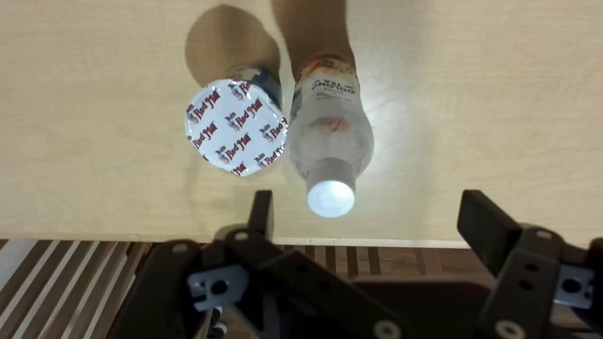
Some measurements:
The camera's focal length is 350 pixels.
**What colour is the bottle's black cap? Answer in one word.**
White

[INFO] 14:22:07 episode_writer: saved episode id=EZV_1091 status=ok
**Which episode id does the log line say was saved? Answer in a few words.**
EZV_1091

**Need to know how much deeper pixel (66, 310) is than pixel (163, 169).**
0.207 m

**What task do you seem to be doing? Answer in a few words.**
Reaching for items on a table

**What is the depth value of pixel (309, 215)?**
0.494 m

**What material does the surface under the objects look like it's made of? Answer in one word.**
Wood

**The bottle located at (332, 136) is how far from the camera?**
0.230 m

